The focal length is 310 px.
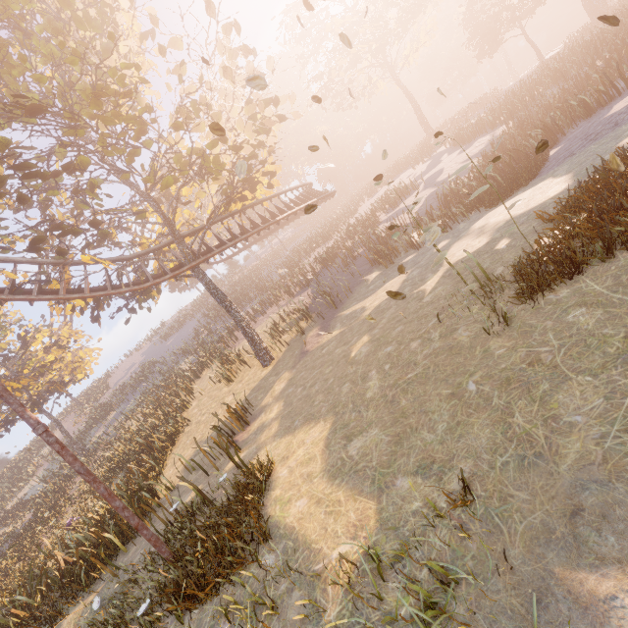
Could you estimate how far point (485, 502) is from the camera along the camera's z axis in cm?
336

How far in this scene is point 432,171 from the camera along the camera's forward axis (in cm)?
2700

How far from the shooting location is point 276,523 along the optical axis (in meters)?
5.23

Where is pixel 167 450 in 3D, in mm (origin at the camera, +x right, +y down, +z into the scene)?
(-7621, 7111, 16312)

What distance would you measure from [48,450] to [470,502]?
5011cm

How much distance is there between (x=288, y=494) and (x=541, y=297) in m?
5.52

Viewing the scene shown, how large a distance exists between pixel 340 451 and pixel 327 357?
5.77 m

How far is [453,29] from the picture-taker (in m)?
52.5

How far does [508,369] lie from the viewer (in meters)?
4.48

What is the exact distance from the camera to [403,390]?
234 inches

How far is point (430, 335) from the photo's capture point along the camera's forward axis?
6.91 metres

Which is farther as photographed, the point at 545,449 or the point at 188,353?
the point at 188,353

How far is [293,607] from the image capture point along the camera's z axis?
149 inches

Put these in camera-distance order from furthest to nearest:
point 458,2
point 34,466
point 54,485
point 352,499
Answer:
point 458,2
point 34,466
point 54,485
point 352,499

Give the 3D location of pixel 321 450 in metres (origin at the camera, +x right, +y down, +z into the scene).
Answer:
(0.15, 2.72, 6.24)

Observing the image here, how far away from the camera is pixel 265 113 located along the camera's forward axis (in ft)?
46.9

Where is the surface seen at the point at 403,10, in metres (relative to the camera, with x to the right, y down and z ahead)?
(8.32, -28.15, 29.11)

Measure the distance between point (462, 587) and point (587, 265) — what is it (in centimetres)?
483

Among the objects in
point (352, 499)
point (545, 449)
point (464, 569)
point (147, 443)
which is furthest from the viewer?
point (147, 443)

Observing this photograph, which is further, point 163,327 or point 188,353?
point 163,327

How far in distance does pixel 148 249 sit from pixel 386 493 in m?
16.2

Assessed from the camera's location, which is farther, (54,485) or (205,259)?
(54,485)

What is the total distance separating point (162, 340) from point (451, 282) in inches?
2189
